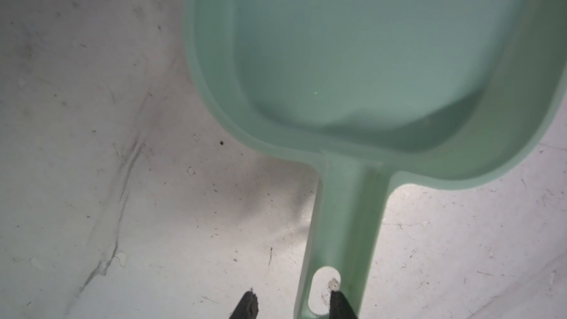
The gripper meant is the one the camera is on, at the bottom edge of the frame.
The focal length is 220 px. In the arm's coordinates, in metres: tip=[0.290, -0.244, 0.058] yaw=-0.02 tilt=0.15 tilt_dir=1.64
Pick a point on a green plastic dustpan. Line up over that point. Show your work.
Green plastic dustpan: at (392, 91)
Where the gripper would land: (293, 247)
Offset right in the picture ≈ 0.048 m
Offset up in the picture ≈ 0.086 m
Picture right, in the arm's axes = (cos(yaw), sin(yaw)) = (cos(-0.02), sin(-0.02)) = (1.000, -0.020)
Picture up, in the arm's axes = (-sin(yaw), cos(yaw)) = (0.020, 1.000)
Move = offset right * picture right + offset up * picture up = 0.048 * (1.000, -0.020) + 0.086 * (0.020, 1.000) = (0.050, 0.085) m
New position = tip + move = (0.290, -0.244) + (0.050, 0.085) = (0.340, -0.159) m
Length of the move = sqrt(0.050^2 + 0.085^2) = 0.099 m
Already lined up (within 0.02 m)? 0.099 >= 0.02, so no
